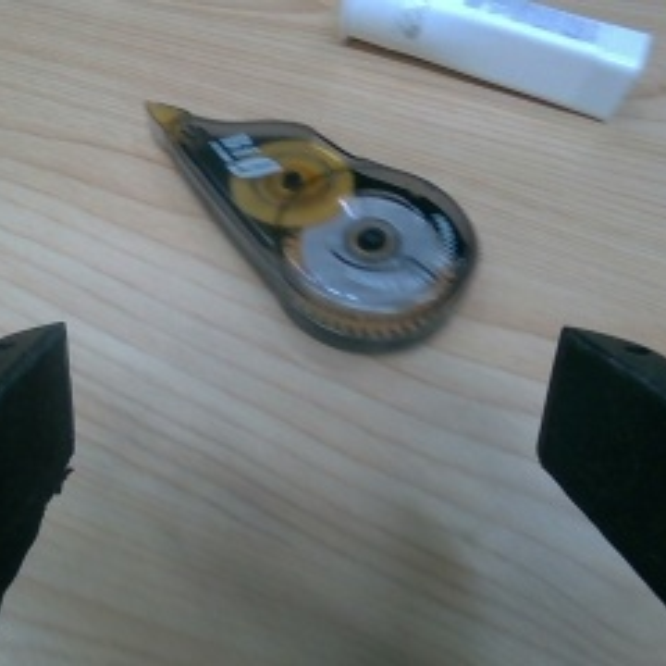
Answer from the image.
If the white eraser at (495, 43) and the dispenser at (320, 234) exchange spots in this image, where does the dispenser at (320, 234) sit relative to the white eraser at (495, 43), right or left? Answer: right
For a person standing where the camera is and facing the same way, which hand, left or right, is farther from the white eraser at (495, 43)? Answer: left
